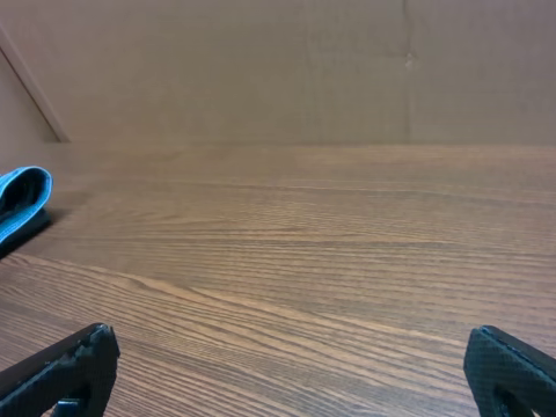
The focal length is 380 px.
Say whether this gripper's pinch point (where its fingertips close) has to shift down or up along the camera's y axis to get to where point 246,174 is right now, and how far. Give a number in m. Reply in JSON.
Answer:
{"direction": "up", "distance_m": 0.090}

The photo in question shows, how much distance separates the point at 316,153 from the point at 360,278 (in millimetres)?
314

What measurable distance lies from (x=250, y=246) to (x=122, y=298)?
0.147 meters

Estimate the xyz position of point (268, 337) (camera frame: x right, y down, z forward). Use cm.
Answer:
(-0.8, 11.0, 32.0)

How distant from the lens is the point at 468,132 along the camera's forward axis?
0.550m

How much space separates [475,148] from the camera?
543 mm

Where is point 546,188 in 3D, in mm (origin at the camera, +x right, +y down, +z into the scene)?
(317, -24, 429)

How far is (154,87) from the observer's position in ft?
2.435

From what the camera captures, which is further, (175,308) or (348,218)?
(348,218)

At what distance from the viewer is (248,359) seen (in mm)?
306

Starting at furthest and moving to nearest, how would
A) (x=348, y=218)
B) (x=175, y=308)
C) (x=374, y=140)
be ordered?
(x=374, y=140), (x=348, y=218), (x=175, y=308)

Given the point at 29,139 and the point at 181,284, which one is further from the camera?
the point at 29,139

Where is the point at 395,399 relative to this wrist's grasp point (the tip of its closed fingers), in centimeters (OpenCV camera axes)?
(7.8, 9.7, 16.0)

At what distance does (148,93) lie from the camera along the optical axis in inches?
29.83

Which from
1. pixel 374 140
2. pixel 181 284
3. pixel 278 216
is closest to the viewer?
pixel 181 284

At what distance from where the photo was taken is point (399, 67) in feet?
1.772

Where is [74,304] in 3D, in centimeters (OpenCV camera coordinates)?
(-21.7, 10.2, 40.8)

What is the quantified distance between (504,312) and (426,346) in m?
0.074

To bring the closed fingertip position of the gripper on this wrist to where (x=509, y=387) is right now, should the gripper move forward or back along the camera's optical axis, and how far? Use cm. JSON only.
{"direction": "back", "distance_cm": 1.9}

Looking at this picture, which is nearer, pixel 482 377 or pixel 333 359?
pixel 482 377

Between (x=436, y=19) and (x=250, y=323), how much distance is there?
1.476 feet

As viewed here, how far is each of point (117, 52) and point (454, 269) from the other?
2.322 feet

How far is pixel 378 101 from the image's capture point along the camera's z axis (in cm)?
58.0

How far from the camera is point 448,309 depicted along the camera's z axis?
309 mm

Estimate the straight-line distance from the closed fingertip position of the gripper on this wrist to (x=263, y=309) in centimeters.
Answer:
26.2

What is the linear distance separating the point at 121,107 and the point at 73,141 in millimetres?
227

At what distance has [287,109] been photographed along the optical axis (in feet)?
2.140
